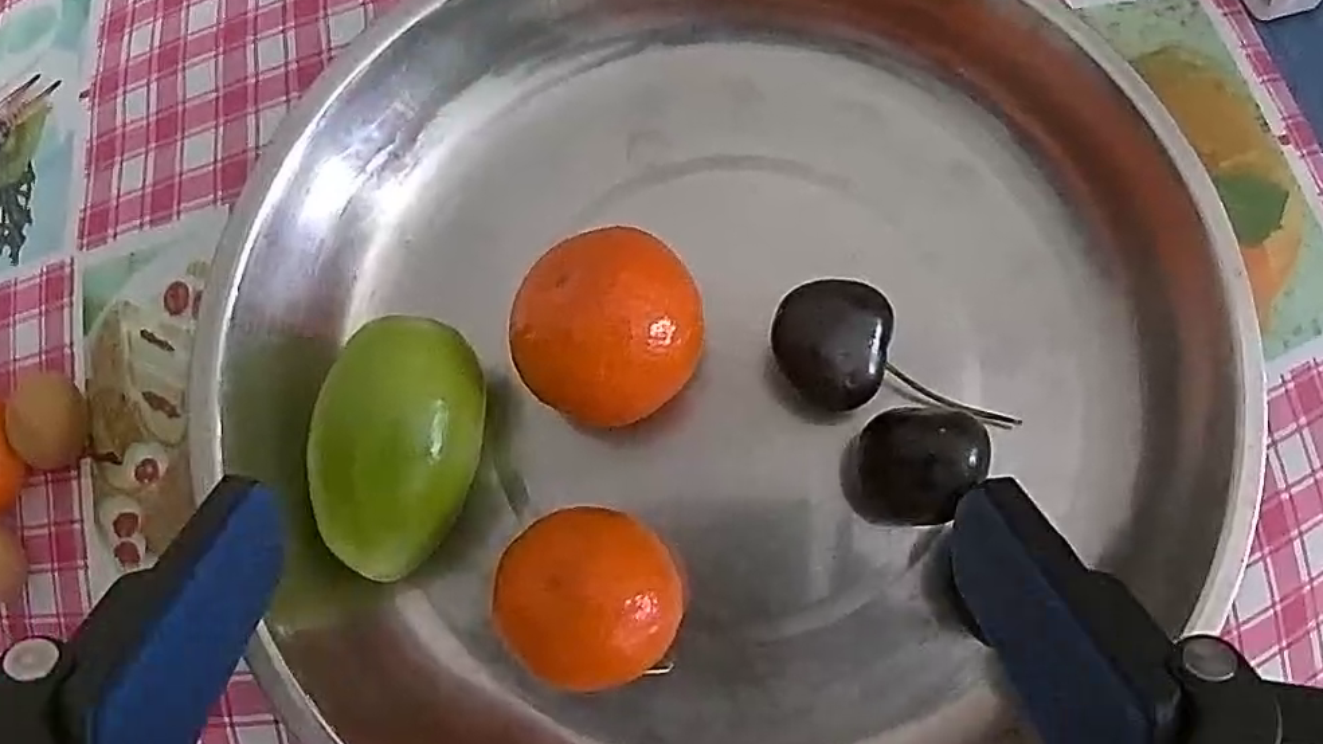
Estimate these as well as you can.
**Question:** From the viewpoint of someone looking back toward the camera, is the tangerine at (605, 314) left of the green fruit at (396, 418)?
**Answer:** yes

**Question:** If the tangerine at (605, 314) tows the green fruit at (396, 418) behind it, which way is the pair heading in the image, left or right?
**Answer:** right

